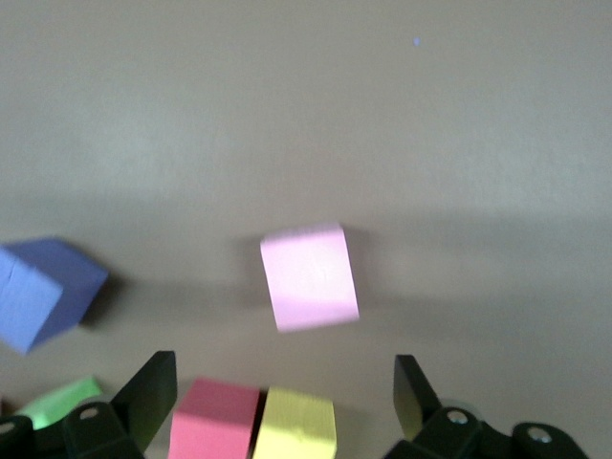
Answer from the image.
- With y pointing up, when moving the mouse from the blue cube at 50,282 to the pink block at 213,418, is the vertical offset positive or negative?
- Negative
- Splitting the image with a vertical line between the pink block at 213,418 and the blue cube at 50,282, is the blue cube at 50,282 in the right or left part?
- Left
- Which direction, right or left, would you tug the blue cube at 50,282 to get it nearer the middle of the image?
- Right
